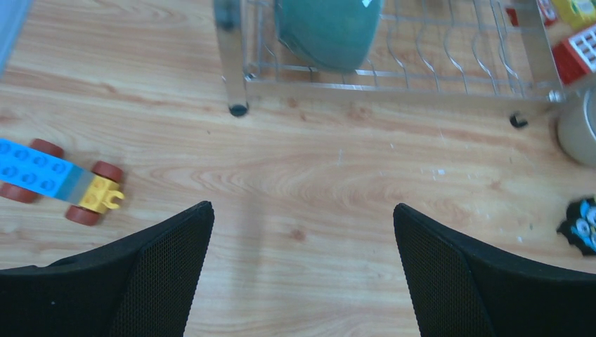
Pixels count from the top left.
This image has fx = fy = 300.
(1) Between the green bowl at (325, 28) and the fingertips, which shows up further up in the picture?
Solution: the green bowl at (325, 28)
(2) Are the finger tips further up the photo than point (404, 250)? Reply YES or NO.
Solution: YES
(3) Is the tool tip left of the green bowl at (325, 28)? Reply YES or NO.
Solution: YES
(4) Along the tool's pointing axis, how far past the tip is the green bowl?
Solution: 168 millimeters
